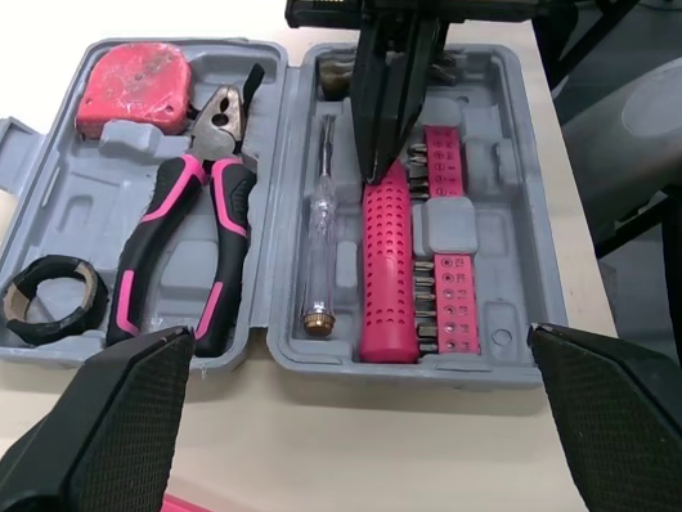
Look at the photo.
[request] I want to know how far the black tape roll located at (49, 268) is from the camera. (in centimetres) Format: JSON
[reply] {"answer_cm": 22.9}
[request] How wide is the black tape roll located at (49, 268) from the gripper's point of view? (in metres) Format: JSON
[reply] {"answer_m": 0.043}
